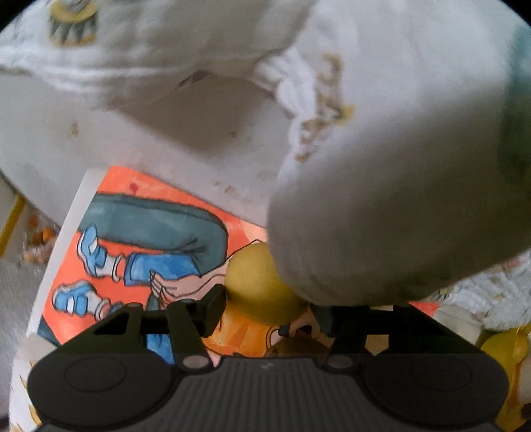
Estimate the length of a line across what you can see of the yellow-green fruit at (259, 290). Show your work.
Real size ≈ 5.6 cm
Edge pixels: (234, 254), (284, 324)
Size in the image = √((284 − 234)² + (324 − 254)²) = 86 px
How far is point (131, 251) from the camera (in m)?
0.156
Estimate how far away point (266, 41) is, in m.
0.065
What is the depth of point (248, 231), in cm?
19.8
